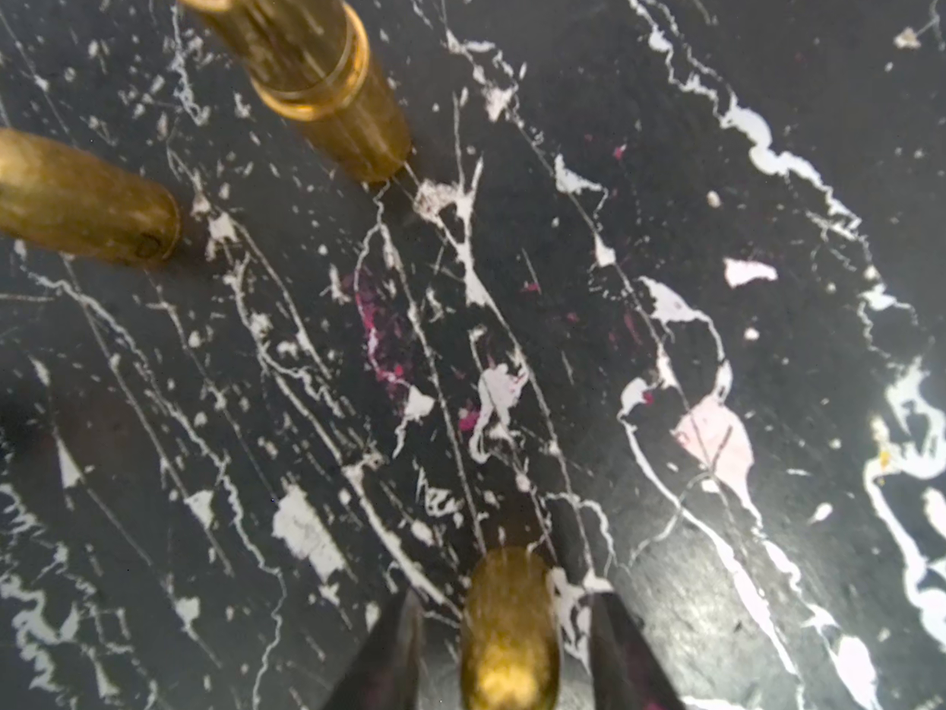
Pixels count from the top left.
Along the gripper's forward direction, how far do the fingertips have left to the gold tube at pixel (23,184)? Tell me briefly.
1.0 inches from the fingertips.
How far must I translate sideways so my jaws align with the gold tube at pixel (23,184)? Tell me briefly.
3.2 inches left or so.
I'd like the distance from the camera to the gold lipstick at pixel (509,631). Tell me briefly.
About 3.2 inches from the camera.
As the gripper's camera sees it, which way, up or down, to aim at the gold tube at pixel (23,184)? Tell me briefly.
That's a move up.
